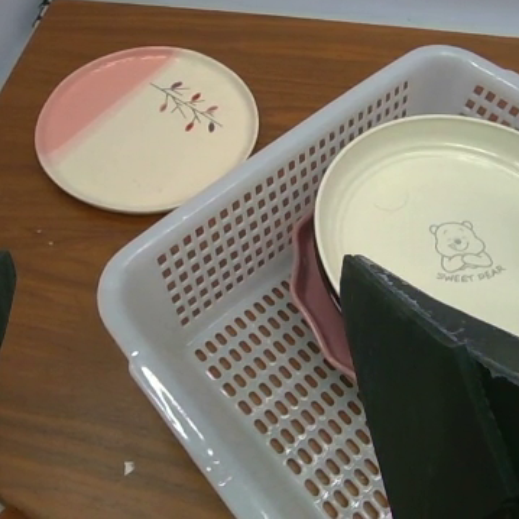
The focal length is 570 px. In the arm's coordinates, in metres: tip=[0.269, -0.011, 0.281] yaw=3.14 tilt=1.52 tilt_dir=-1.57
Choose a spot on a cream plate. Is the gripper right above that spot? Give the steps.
Cream plate: pixel (146, 125)
Going straight down, the gripper lands at: (203, 435)
Offset right in the image ≈ -0.055 m
Offset up in the image ≈ 0.301 m
Image right, in the arm's axes = (cos(yaw), sin(yaw)) = (cos(3.14), sin(3.14)) = (-1.000, 0.002)
Image up, in the arm's axes = (-sin(yaw), cos(yaw)) = (-0.002, -1.000)
Move = offset right × image right + offset up × image up = -0.055 × (-1.000, 0.002) + 0.301 × (-0.002, -1.000) = (0.054, -0.301) m
Target = tip + move = (0.269, -0.011) + (0.054, -0.301) = (0.323, -0.312) m
Distance to move = √(0.054² + (-0.301)²) = 0.306 m
Lined up (within 0.02 m)? 0.306 ≥ 0.02, so no
